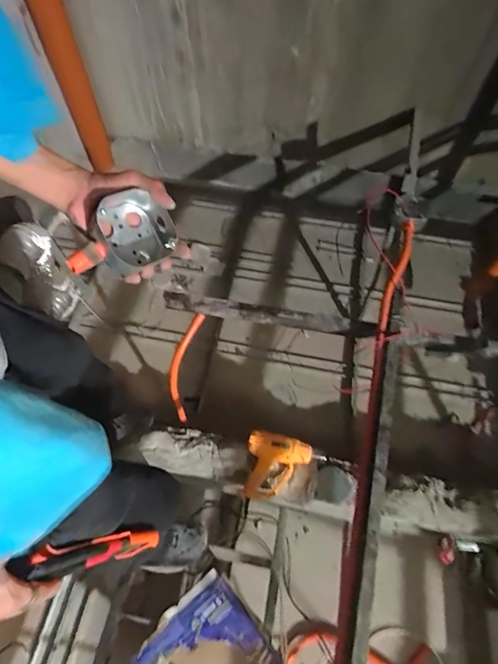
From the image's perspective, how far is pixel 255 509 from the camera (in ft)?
4.45

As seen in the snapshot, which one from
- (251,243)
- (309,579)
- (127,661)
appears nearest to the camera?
(127,661)

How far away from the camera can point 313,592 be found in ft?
4.07

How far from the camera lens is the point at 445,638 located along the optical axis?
48.43 inches

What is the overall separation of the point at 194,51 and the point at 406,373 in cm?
159.8

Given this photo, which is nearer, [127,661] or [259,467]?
[127,661]

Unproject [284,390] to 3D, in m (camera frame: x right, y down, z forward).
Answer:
(0.163, 0.272, 1.728)

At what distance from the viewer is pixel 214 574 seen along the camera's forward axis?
0.94 meters

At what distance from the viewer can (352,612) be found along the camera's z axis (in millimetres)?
664

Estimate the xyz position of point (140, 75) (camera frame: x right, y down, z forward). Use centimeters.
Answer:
(-45.6, -107.5, 158.0)

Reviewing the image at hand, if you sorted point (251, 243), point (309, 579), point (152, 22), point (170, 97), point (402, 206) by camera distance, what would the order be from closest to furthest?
point (402, 206) < point (309, 579) < point (152, 22) < point (170, 97) < point (251, 243)

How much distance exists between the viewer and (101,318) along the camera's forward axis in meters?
1.85

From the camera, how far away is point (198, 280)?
2.03m

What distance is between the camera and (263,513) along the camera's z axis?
134.0 centimetres

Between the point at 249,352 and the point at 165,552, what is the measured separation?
97.0 centimetres

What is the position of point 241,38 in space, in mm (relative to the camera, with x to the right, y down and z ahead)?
(-30, -1169, 1501)

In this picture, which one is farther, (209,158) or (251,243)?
(251,243)

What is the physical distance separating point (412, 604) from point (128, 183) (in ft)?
4.94

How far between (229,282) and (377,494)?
1.42 meters

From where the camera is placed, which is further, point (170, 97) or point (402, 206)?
point (170, 97)

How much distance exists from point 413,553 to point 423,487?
0.27 m

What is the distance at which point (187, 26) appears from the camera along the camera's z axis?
1361mm

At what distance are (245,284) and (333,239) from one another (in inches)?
24.11
